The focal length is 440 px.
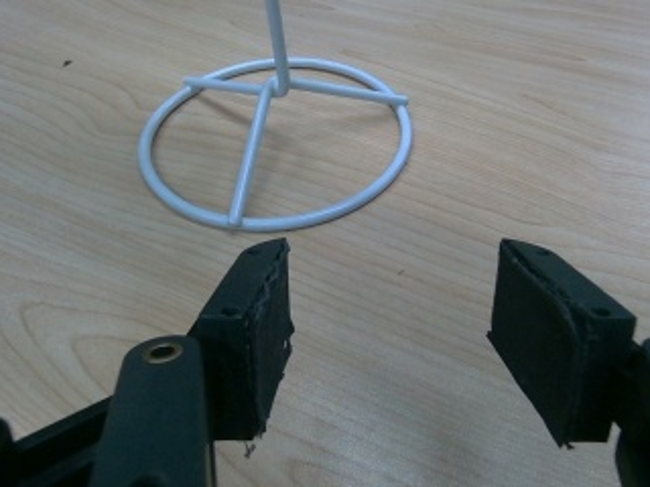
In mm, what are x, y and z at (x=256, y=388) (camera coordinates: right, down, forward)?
(-11, 25, 76)

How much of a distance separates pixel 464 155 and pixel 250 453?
15.7cm

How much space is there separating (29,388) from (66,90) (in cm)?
18.5

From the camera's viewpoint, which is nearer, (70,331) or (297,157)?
(70,331)

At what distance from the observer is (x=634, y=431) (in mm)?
63

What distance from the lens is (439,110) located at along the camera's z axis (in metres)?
0.231

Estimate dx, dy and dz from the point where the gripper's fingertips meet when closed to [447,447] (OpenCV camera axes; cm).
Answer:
(2.0, 5.1, 1.5)

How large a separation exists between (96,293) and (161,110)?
0.111 meters

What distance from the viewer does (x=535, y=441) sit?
0.126 meters

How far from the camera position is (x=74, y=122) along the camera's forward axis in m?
0.242

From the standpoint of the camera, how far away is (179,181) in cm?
20.7

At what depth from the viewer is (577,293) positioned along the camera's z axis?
7.3 cm

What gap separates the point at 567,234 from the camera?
0.173 metres

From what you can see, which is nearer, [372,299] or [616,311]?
[616,311]

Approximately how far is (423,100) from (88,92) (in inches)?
7.51

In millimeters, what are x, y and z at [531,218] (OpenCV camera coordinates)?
(87, -11, 180)

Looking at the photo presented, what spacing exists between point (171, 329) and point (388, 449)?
0.084m

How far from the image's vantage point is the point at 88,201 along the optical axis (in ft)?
0.662

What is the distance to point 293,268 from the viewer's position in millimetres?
172

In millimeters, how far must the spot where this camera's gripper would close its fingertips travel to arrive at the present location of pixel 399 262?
60

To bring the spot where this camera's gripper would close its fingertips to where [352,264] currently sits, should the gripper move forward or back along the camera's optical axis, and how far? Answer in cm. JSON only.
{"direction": "forward", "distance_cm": 6.0}

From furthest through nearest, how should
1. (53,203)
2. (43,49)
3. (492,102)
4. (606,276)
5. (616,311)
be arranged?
(43,49), (492,102), (53,203), (606,276), (616,311)

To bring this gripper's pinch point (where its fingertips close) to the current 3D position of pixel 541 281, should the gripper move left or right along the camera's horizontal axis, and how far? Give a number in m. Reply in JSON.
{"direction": "right", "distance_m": 0.024}

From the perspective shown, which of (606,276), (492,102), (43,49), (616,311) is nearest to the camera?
(616,311)

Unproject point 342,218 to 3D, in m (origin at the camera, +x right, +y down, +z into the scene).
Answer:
(0.008, -0.011, 0.187)

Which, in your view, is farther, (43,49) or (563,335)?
(43,49)

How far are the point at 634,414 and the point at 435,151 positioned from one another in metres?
0.164
